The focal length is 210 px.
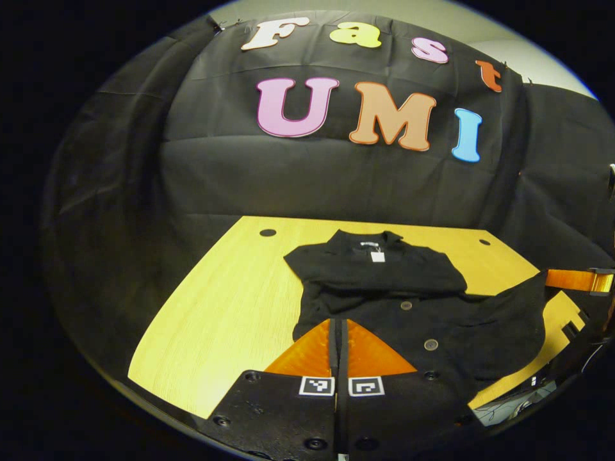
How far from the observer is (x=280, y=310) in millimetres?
311

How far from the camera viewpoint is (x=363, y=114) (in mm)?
584

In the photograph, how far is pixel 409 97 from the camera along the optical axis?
0.52 m

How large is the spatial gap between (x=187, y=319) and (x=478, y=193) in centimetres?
109.8

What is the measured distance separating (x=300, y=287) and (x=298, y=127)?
59.5 centimetres

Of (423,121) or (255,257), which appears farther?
(423,121)

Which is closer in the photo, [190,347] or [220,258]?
[190,347]

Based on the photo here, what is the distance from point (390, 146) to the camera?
2.060 feet

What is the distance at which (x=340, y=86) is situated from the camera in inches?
21.49

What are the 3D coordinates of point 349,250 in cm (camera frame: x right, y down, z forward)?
(10.0, 5.6, 47.8)

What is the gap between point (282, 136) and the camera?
25.62 inches

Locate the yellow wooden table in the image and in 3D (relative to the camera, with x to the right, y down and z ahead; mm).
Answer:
(218, 307), at (-160, 149, 307)

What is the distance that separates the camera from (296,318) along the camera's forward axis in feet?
0.97

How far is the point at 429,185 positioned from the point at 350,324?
2.520ft

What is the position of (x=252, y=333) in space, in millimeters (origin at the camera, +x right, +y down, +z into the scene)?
(-88, 170, 259)

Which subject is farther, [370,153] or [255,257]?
[370,153]

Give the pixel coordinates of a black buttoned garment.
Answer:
(379, 276)

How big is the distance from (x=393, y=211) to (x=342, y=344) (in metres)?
0.74

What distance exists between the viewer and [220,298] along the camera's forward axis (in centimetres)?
33.2
